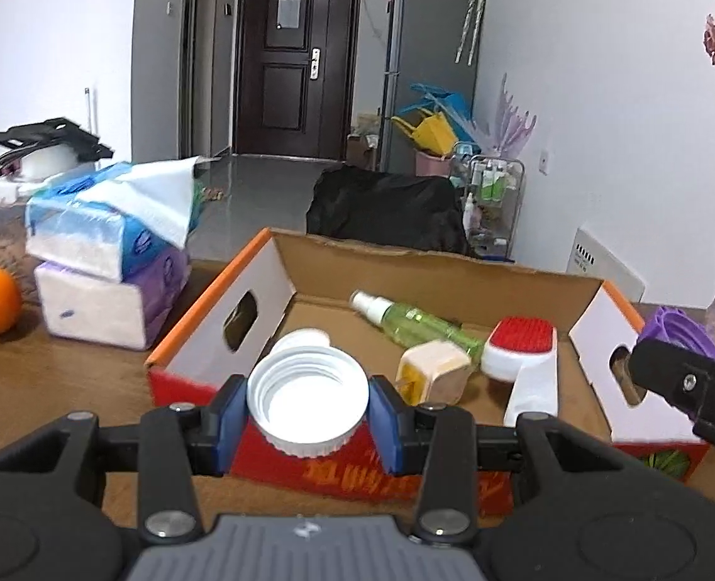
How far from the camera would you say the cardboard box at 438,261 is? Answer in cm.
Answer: Approximately 41.9 cm
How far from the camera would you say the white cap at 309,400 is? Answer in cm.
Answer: Approximately 14.9 cm
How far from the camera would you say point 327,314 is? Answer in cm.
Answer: Approximately 43.6 cm
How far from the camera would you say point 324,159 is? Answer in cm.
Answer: Approximately 452.4 cm
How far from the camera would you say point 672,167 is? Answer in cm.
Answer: Approximately 91.4 cm
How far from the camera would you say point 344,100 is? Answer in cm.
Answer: Approximately 432.4 cm
